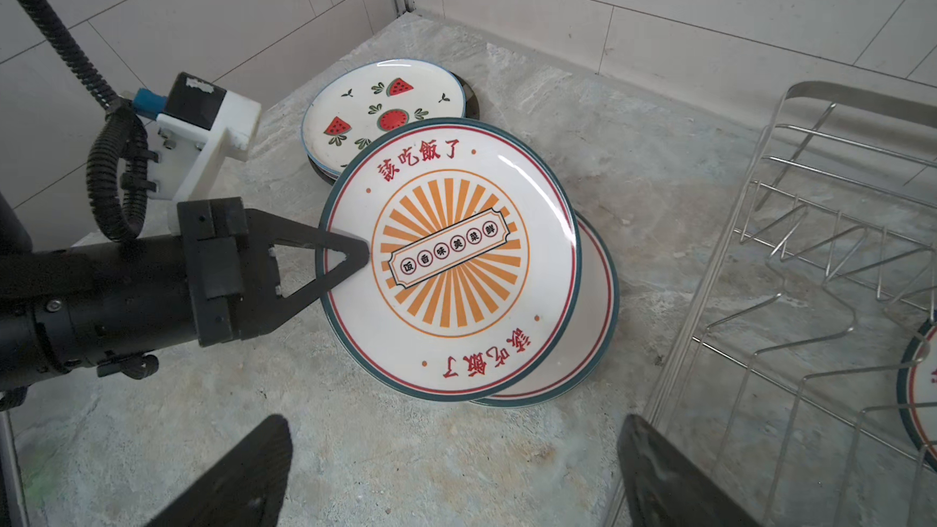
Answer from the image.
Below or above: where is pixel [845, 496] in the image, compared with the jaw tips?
below
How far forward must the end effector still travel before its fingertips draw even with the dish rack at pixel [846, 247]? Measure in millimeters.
213 millimeters
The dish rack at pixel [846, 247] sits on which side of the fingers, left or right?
right
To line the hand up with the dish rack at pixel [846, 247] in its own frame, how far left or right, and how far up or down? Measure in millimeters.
right: 359 millimeters, down: 67 millimeters
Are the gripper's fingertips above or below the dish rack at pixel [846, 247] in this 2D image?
below
